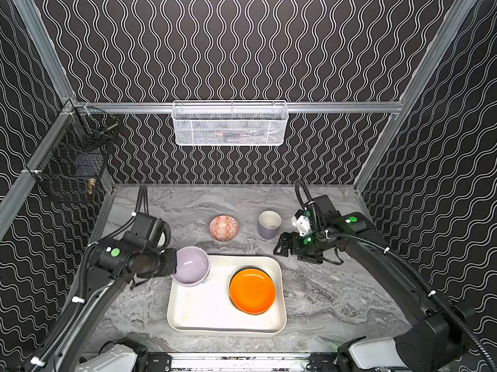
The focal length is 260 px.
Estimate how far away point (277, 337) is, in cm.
81.7
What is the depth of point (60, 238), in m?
0.90
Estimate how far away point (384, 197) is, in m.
1.08
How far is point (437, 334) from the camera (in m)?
0.40
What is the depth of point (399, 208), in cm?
97.8
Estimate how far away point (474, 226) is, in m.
0.68
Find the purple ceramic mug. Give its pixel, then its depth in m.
(269, 221), 1.050 m
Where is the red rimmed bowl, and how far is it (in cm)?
(226, 228), 105.6 cm
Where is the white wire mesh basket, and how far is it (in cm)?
(229, 123), 61.7 cm
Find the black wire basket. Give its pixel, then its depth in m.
(74, 163), 0.925 m
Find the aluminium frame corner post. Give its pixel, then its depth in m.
(28, 12), 0.715 m
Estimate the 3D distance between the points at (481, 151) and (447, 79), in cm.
27.1
